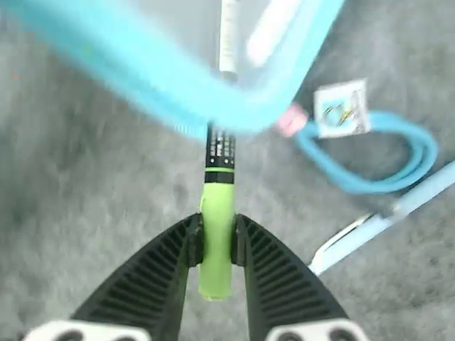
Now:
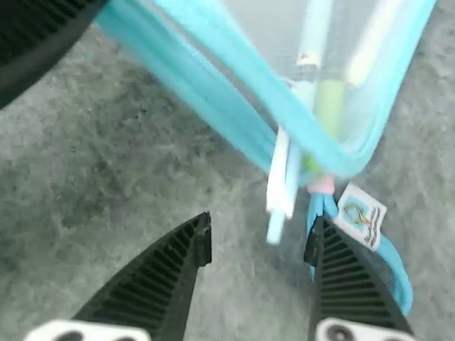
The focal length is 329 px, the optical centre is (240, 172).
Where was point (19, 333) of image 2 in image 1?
[55, 257]
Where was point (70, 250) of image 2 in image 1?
[71, 189]
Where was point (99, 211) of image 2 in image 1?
[83, 153]
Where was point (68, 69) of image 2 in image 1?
[14, 30]
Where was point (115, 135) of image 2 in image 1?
[74, 83]
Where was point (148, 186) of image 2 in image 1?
[116, 123]
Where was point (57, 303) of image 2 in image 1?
[76, 230]
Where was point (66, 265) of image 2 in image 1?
[73, 201]
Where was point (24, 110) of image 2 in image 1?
out of view
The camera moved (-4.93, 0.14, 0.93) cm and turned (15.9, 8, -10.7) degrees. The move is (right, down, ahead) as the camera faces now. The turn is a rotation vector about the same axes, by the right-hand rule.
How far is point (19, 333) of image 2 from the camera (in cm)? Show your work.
Same point in image 1: (55, 257)
Lens distortion: small
Corrected for the turn = (55, 257) rotated by (-15.9, -8, 10.7) degrees = (-63, 329)
Disparity in x = -63 − 19 = -82 px
Pixels from centre = -63 − 240 = -303 px
Depth = (focal length × move right − pixels from centre × move ahead) ÷ disparity = (329 × (-4.93) − (-303) × 0.93) ÷ (-82) = (-1621.97 − (-281.79)) ÷ (-82) = -1340.18 ÷ (-82) = 16.3 cm
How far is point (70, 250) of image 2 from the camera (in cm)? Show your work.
Same point in image 1: (71, 189)
Lens distortion: small
Corrected for the turn = (71, 189) rotated by (-15.9, -8, 10.7) degrees = (-11, 248)
Disparity in x = -11 − 70 = -81 px
Pixels from centre = -11 − 240 = -251 px
Depth = (focal length × move right − pixels from centre × move ahead) ÷ disparity = (329 × (-4.93) − (-251) × 0.93) ÷ (-81) = (-1621.97 − (-233.43)) ÷ (-81) = -1388.54 ÷ (-81) = 17.1 cm
